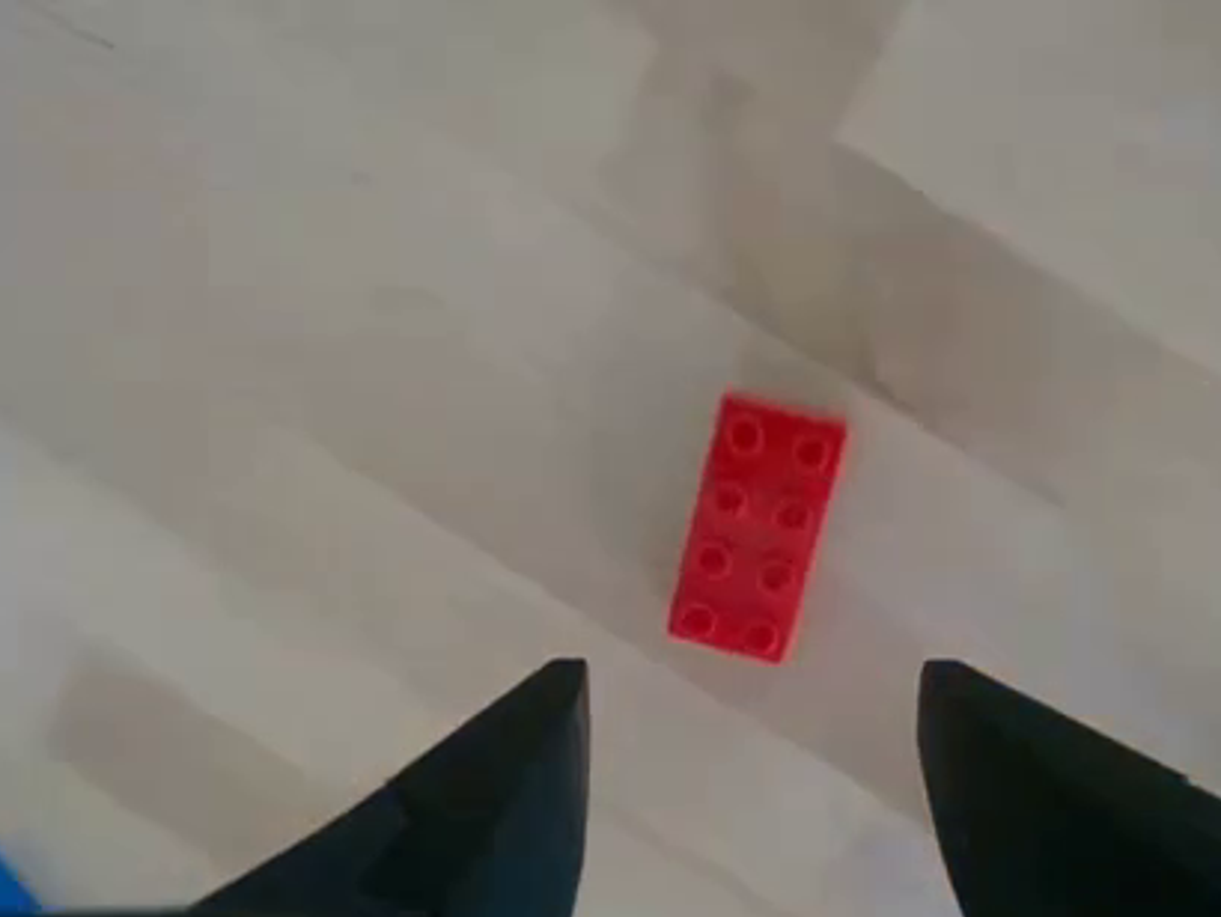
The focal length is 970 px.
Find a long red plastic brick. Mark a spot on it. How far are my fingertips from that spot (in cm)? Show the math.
Where the fingertips would meet: at (776, 695), depth: about 10.9 cm
Long red plastic brick: at (757, 528), depth: about 24.9 cm
Ahead = object depth - fingertip depth = 24.9 - 10.9 = 14.0 cm
Right of the fingertips: about 0.9 cm
Down from the fingertips: about -1.9 cm
Straight-line distance = sqrt(ahead^2 + right^2 + down^2) = sqrt(14.0^2 + 0.9^2 + (-1.9)^2) = 14.2 cm
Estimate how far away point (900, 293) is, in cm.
24.6
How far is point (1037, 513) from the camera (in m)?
0.254
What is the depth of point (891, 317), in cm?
24.8
